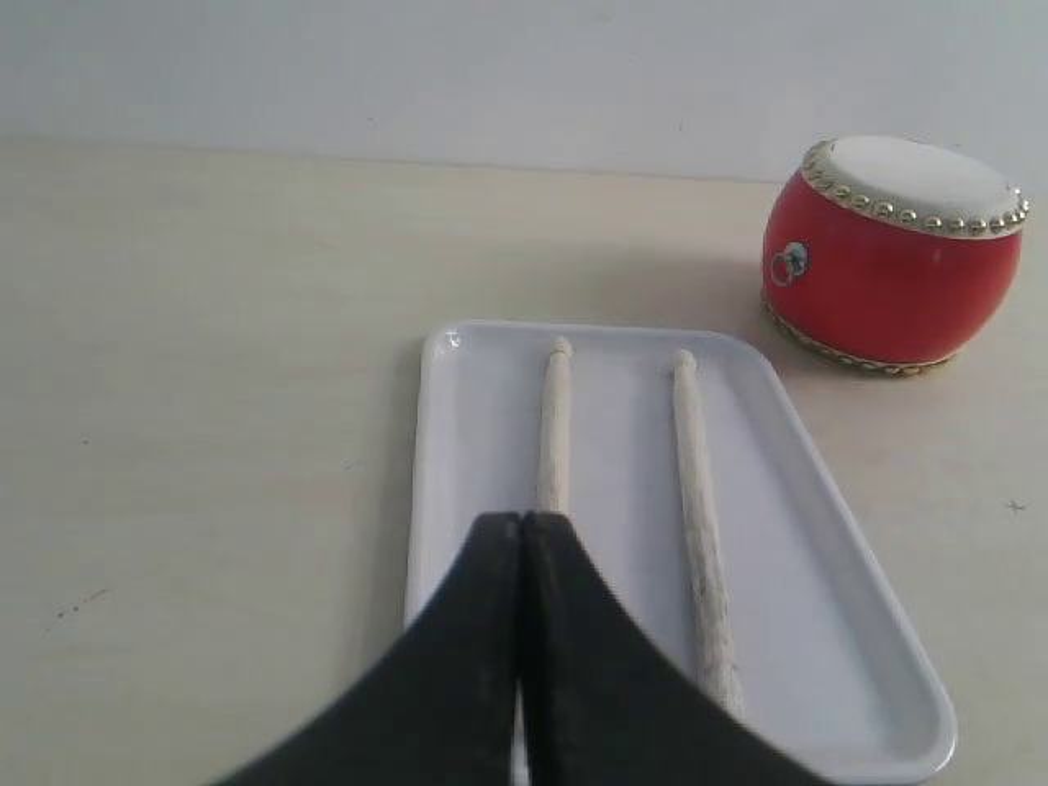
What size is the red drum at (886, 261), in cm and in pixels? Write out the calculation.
Real size ~ 14.0 cm
Edge pixels: (855, 365), (923, 144)
Size in pixels = sqrt((923 - 855)**2 + (365 - 144)**2) = 231 px
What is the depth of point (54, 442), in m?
0.37
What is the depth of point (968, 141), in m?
0.70
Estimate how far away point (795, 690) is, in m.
0.30
